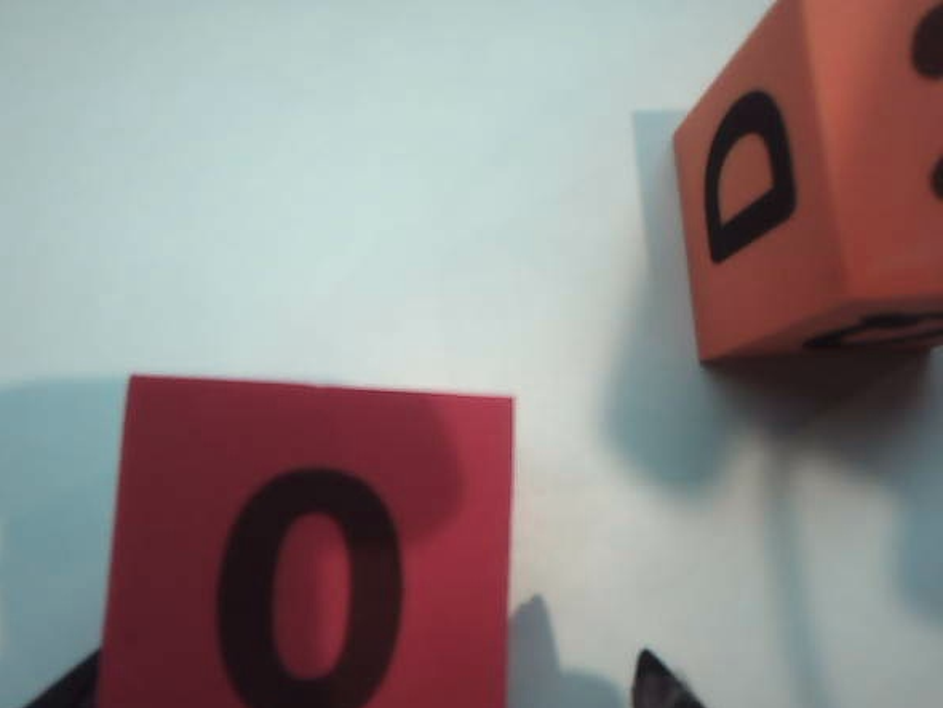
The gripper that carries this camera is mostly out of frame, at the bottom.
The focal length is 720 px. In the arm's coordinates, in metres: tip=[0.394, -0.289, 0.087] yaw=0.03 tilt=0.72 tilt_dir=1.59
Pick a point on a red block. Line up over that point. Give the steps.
Red block: pixel (312, 544)
Spot straight below the gripper: (374, 676)
Error right in the image ≈ -0.007 m
Error up in the image ≈ 0.017 m
Image right, in the arm's axes = (cos(yaw), sin(yaw)) = (cos(0.03), sin(0.03)) = (1.000, 0.030)
Image up, in the arm's axes = (-sin(yaw), cos(yaw)) = (-0.030, 1.000)
Move = error right × image right + error up × image up = -0.007 × (1.000, 0.030) + 0.017 × (-0.030, 1.000) = (-0.008, 0.017) m
Target = tip + move = (0.394, -0.289) + (-0.008, 0.017) = (0.386, -0.272) m
Length of the move = √((-0.008)² + 0.017²) = 0.019 m
Lined up before the move (within 0.02 m)? 0.019 < 0.02, so yes
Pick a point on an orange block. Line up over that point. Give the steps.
Orange block: pixel (809, 151)
Spot straight below the gripper: (374, 676)
Error right in the image ≈ 0.061 m
Error up in the image ≈ 0.075 m
Image right, in the arm's axes = (cos(yaw), sin(yaw)) = (cos(0.03), sin(0.03)) = (1.000, 0.030)
Image up, in the arm's axes = (-sin(yaw), cos(yaw)) = (-0.030, 1.000)
Move = error right × image right + error up × image up = 0.061 × (1.000, 0.030) + 0.075 × (-0.030, 1.000) = (0.059, 0.077) m
Target = tip + move = (0.394, -0.289) + (0.059, 0.077) = (0.453, -0.212) m
Length of the move = √(0.059² + 0.077²) = 0.097 m
Lined up before the move (within 0.02 m)? 0.097 ≥ 0.02, so no
